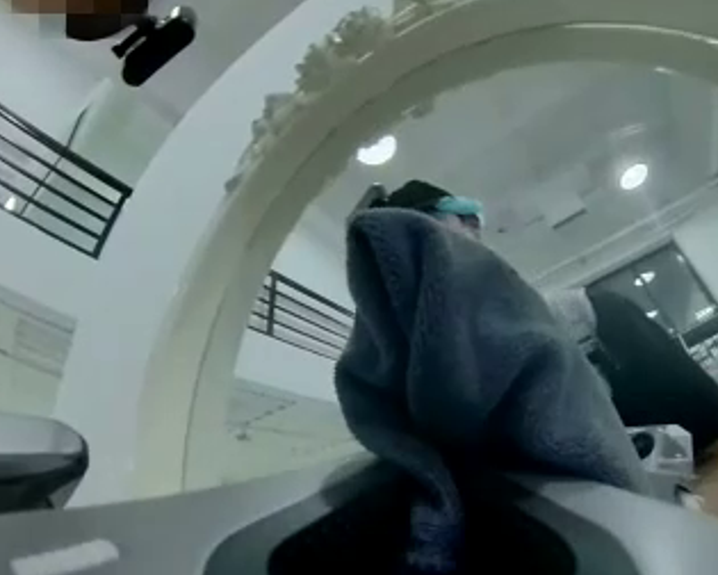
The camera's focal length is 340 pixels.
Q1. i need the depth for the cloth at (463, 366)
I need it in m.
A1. Approx. 0.091 m

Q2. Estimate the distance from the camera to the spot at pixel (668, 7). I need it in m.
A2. Approx. 0.099 m

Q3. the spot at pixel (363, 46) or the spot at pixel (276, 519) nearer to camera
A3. The spot at pixel (276, 519)

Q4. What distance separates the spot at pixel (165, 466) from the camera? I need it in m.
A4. Approx. 0.242 m

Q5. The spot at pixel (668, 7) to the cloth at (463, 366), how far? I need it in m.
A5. Approx. 0.205 m

